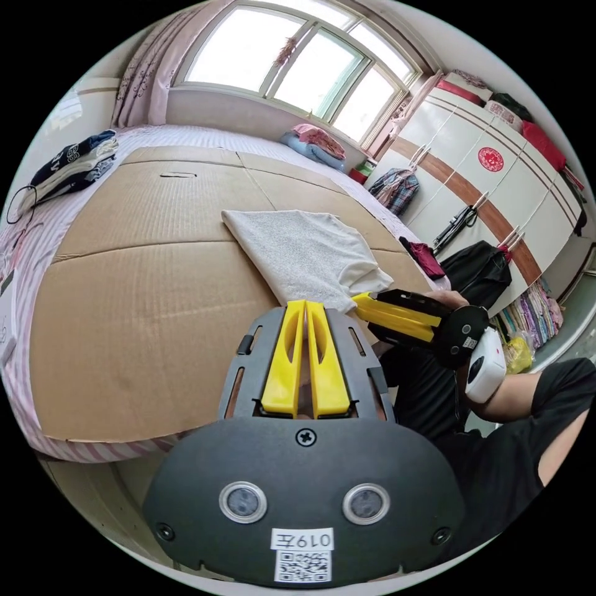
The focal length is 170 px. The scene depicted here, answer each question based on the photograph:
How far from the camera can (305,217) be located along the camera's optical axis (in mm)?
604

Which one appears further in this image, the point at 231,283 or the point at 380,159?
the point at 380,159

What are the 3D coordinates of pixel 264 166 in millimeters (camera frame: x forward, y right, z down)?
(922, -240, -881)

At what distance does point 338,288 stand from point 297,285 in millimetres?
107

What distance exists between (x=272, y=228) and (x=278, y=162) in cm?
106.8

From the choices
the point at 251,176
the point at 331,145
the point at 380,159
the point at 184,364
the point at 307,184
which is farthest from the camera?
the point at 380,159

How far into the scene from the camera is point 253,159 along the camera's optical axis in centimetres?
95.3

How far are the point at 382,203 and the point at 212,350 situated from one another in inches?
134.95

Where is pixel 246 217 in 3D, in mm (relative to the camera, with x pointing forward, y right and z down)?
(459, -158, -246)

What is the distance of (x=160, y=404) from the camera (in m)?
0.174

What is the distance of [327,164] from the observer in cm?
219.5

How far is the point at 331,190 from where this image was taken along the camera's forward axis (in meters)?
1.195

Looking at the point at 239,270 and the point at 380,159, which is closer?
the point at 239,270

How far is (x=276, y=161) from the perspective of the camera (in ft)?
3.672

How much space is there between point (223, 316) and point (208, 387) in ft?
0.414

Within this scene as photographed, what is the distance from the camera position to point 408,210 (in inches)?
101.48

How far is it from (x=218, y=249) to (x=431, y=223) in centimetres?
333.4

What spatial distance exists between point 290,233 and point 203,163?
0.718 meters

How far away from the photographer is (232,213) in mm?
433

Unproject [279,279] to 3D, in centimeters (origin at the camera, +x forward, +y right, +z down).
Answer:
(35.9, -4.6, -4.9)

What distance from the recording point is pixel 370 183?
9.901ft

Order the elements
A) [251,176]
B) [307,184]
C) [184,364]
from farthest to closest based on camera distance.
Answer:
[307,184] → [251,176] → [184,364]
